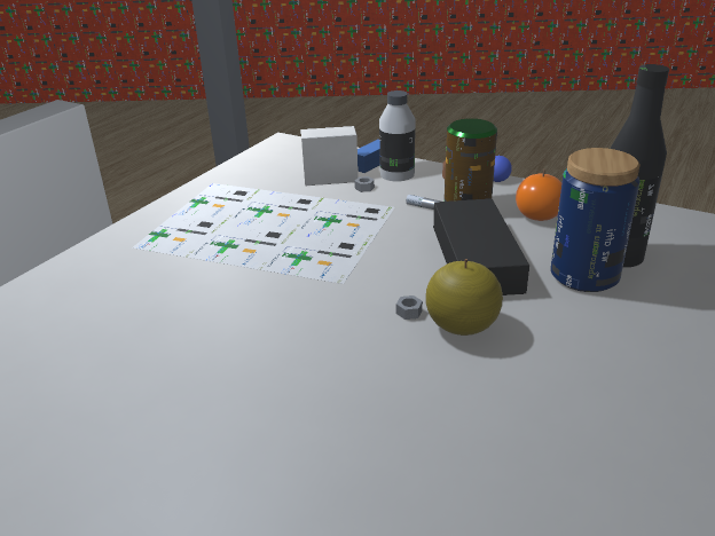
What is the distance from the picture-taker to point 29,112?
235.3cm

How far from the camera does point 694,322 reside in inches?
28.81

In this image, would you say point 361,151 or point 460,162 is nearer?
point 460,162

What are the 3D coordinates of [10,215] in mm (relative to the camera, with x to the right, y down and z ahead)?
(-1144, -172, 2273)

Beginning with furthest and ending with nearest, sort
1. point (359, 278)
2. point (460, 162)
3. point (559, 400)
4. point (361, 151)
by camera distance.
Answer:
1. point (361, 151)
2. point (460, 162)
3. point (359, 278)
4. point (559, 400)

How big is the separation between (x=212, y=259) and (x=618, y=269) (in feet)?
1.595

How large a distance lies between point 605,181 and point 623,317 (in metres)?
0.149

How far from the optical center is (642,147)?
29.67 inches

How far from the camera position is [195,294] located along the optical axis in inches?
31.71

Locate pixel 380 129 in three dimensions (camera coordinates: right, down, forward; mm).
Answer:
(35, -207, 1032)

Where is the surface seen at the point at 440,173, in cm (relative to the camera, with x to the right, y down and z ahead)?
(13.0, -14.8, 107.8)

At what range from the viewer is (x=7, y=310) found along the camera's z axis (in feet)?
2.587

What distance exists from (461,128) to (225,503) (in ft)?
1.849

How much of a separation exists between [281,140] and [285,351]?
60.0 centimetres

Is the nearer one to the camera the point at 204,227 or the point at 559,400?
the point at 559,400

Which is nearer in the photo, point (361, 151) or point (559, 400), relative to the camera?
point (559, 400)

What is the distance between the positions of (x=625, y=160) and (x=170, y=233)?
580 millimetres

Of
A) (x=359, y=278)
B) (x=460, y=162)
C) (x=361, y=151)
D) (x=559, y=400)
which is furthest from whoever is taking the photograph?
(x=361, y=151)

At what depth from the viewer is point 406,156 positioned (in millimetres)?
1039

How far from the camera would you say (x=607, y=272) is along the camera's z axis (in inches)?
30.16

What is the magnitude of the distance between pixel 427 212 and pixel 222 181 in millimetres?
333

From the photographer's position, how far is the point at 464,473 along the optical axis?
22.33 inches

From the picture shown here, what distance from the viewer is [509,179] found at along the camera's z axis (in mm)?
1052
